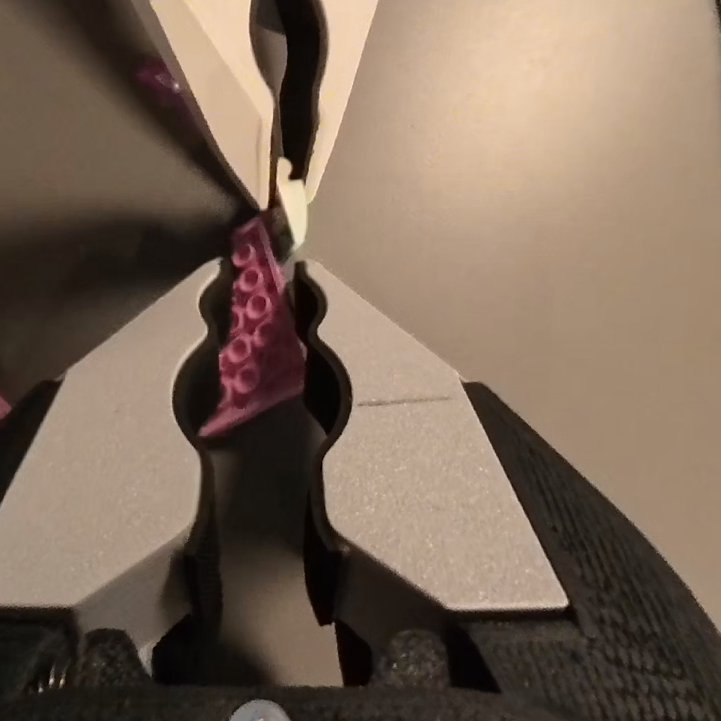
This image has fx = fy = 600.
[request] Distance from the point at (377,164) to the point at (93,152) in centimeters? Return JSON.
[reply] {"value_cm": 7.8}
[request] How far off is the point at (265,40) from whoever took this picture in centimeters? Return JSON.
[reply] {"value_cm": 16.7}
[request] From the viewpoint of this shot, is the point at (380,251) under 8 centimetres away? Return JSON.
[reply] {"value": false}
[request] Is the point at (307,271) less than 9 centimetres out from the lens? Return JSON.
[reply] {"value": false}
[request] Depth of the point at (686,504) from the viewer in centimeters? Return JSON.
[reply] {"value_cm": 15.7}
